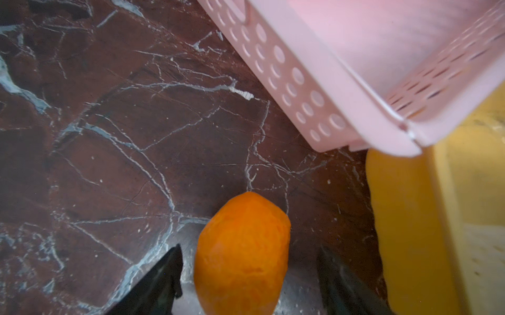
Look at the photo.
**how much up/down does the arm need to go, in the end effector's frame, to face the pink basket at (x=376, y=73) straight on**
up by 79 millimetres

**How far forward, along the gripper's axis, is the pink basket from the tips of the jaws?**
104 millimetres

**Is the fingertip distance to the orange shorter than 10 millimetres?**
no

